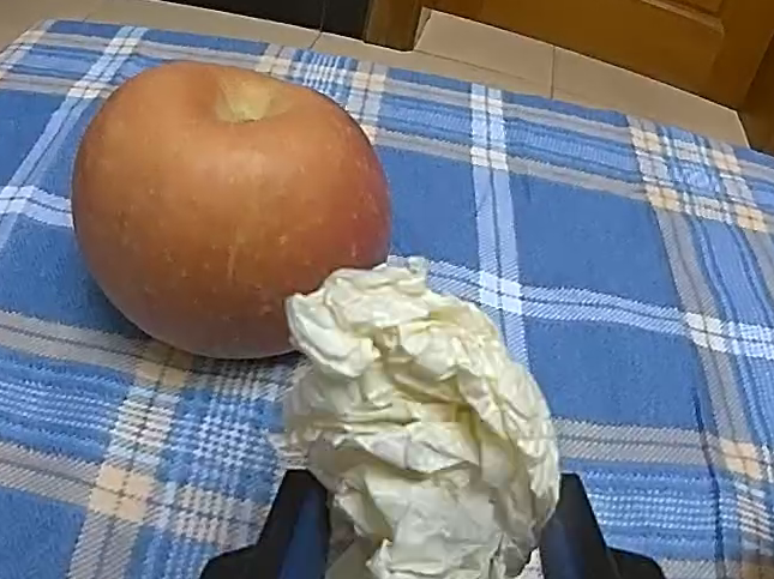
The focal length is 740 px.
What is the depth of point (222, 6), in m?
1.439
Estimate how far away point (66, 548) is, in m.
0.134
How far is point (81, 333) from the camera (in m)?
0.171
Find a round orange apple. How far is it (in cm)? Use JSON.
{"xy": [232, 207], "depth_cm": 14.2}
